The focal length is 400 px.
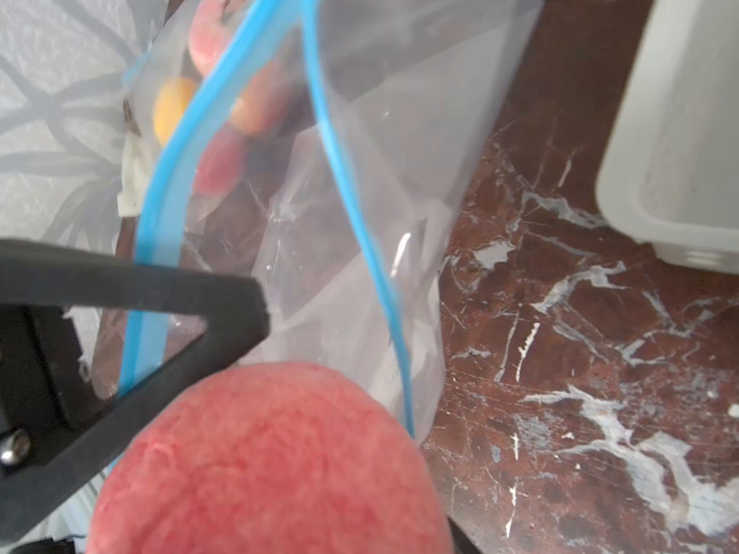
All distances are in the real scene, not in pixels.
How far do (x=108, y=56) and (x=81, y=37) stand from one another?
0.132 feet

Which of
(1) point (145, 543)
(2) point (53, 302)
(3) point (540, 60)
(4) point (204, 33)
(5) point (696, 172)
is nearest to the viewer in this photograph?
(1) point (145, 543)

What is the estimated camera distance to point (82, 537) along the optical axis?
40.7 cm

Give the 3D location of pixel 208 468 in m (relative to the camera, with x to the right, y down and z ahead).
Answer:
(-0.025, 0.028, 0.057)

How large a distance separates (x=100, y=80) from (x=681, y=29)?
67.2cm

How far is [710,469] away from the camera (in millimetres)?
201

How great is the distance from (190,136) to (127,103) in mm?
566

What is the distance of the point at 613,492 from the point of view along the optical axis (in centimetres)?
21.4

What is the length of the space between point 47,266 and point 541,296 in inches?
9.24

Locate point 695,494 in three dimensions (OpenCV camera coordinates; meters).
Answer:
(0.134, 0.088, 0.202)

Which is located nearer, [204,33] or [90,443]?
[90,443]

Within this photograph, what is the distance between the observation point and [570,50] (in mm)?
263

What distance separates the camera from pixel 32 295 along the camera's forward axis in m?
0.072

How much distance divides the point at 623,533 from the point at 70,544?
0.478 meters

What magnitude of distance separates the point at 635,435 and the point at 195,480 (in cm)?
21.9

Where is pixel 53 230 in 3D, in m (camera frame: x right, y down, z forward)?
(-0.481, -0.069, 0.520)

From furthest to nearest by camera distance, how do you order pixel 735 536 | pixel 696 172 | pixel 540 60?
pixel 540 60 > pixel 696 172 > pixel 735 536

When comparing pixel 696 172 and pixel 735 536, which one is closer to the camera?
pixel 735 536

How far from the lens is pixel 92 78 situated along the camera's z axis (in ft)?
1.769

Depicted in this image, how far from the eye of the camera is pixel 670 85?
160 mm

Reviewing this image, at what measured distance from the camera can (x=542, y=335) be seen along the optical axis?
24.2cm

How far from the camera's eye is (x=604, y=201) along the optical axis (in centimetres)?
16.1

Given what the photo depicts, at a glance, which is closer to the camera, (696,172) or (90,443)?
(90,443)
